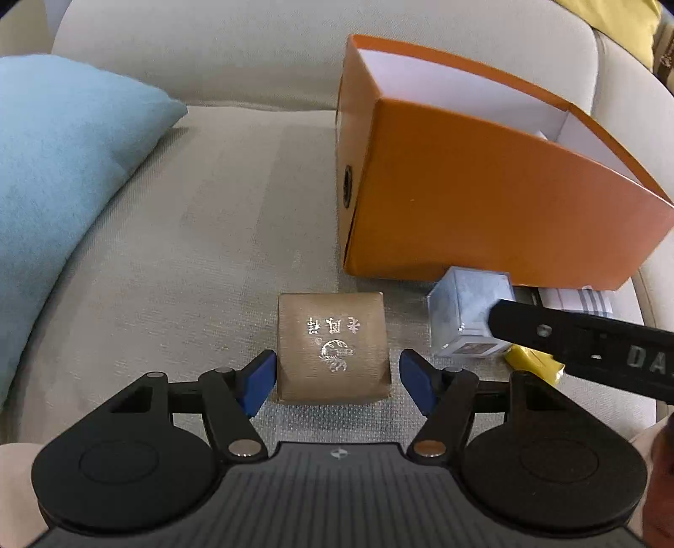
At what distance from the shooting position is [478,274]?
18.2 centimetres

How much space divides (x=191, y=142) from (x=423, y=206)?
9.94 inches

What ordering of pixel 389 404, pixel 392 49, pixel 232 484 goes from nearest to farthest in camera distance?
1. pixel 232 484
2. pixel 389 404
3. pixel 392 49

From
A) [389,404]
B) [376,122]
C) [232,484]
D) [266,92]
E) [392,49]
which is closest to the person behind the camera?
[232,484]

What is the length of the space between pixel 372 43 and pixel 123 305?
30.7 cm

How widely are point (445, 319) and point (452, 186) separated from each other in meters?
0.081

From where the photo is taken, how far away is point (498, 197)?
0.145 meters

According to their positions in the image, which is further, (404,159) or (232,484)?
(404,159)

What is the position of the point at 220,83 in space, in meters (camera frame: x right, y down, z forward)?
(-0.162, -0.269, 0.339)

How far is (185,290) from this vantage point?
19.5 centimetres

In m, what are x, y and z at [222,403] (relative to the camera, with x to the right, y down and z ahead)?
(-0.033, 0.032, 0.079)

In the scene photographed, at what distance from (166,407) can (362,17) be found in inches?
17.16

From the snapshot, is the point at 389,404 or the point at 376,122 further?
the point at 389,404

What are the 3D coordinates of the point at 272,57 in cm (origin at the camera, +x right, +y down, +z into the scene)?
(-8.8, -29.1, 32.4)

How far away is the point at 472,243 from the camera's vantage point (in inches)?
6.72

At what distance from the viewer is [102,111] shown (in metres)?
0.202

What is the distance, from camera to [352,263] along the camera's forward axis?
0.608 feet

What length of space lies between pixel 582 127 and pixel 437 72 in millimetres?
184

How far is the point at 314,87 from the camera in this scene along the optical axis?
35.5 centimetres

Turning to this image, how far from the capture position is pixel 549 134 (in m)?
0.304

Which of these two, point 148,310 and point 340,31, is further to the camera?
point 340,31

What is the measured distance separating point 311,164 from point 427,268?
0.515 ft

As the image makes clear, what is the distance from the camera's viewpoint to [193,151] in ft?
0.878
